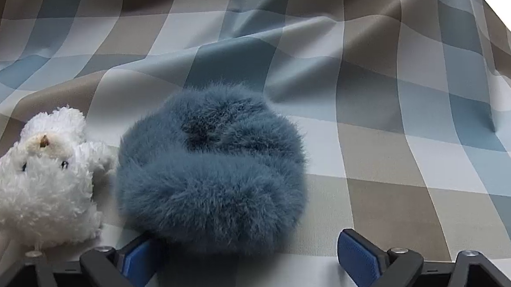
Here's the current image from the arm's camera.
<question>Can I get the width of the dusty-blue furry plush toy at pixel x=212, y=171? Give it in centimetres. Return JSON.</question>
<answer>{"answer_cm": 9.2}</answer>
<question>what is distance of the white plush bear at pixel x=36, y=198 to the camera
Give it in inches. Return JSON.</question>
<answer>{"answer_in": 4.7}</answer>
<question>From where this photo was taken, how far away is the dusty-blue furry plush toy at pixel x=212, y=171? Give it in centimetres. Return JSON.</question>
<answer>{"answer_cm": 13.1}</answer>
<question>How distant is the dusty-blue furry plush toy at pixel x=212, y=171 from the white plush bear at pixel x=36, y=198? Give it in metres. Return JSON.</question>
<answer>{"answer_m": 0.081}</answer>
